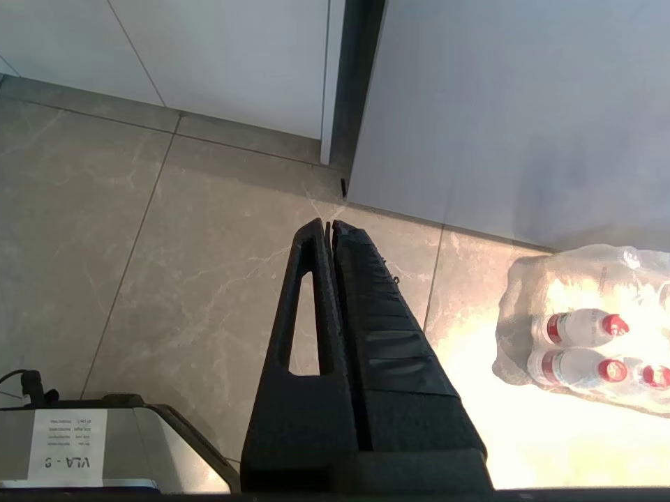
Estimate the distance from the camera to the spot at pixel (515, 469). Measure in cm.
82.8

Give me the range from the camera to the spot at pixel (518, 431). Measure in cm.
84.1

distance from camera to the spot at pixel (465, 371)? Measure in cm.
85.6

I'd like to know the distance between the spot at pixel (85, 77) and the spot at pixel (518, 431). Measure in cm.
104.1

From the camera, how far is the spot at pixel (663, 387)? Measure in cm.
69.3

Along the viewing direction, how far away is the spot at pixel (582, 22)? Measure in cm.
41.5

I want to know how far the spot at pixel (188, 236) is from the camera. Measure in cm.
88.6

